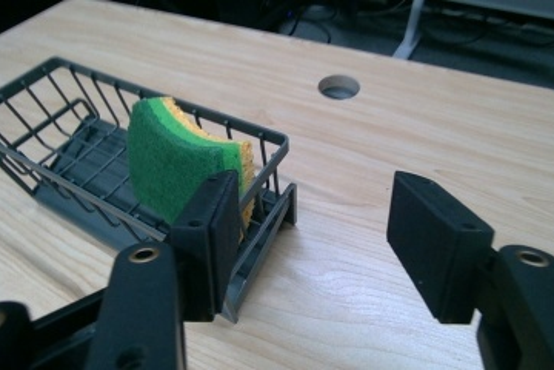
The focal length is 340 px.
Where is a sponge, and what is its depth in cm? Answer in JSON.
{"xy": [177, 154], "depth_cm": 19.2}
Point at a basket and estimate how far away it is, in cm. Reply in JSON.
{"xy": [51, 121], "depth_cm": 29.7}
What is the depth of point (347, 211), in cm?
29.3
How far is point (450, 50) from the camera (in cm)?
161.1
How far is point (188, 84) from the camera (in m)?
0.426
